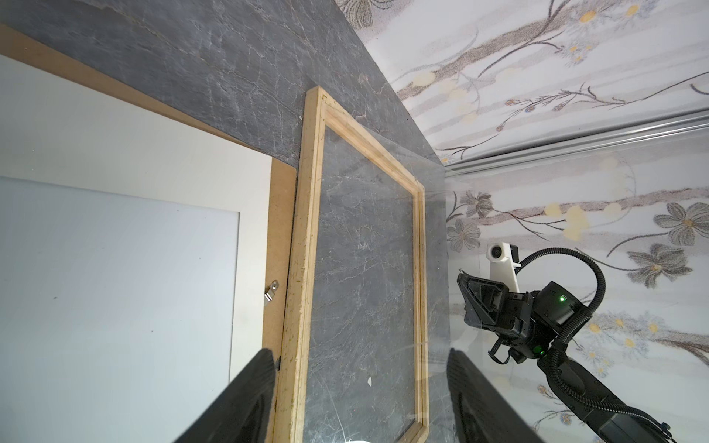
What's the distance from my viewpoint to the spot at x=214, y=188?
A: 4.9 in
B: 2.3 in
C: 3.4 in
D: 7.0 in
D
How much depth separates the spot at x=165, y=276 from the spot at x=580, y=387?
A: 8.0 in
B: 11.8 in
A
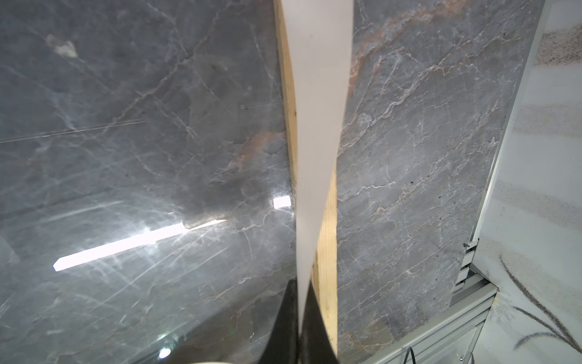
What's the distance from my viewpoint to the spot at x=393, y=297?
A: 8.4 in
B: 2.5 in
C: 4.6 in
A
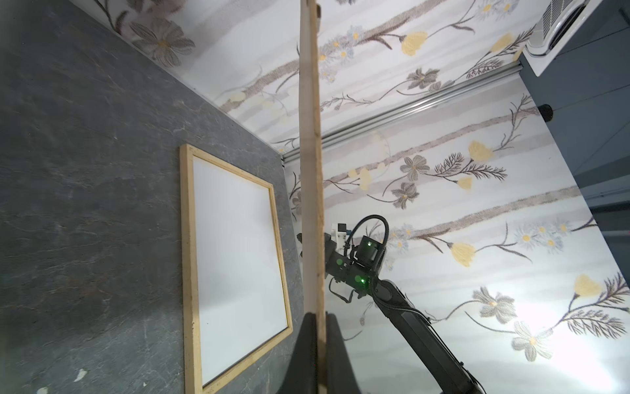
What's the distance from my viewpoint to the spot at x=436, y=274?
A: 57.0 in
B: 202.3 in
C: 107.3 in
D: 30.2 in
D
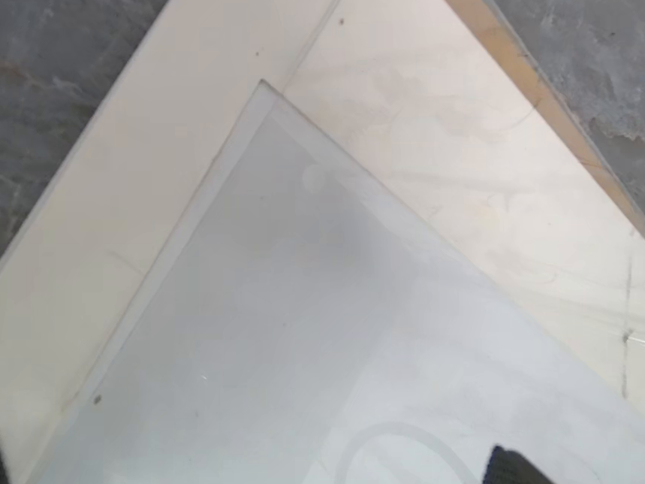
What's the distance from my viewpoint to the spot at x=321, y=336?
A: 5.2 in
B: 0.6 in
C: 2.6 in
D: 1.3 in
A
